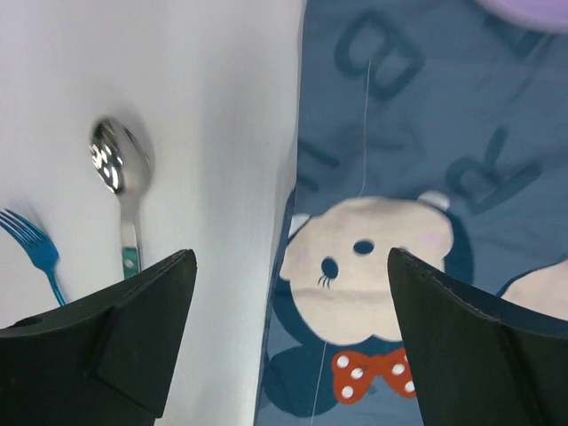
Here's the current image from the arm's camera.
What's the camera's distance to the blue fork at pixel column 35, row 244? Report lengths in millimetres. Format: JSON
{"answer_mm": 280}
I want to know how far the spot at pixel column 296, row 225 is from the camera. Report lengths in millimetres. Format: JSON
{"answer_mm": 265}
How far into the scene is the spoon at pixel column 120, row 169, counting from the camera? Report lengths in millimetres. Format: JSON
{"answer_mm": 250}
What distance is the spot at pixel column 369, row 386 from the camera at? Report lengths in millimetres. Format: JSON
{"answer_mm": 294}
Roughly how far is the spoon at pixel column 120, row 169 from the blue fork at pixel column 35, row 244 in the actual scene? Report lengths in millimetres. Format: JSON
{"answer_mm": 106}
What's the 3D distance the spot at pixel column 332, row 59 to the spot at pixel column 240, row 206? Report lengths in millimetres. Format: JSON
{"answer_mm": 124}
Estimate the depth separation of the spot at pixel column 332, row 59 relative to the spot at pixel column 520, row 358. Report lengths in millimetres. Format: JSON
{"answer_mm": 176}
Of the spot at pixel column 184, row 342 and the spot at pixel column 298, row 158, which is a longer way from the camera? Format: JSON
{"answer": "spot at pixel column 184, row 342"}
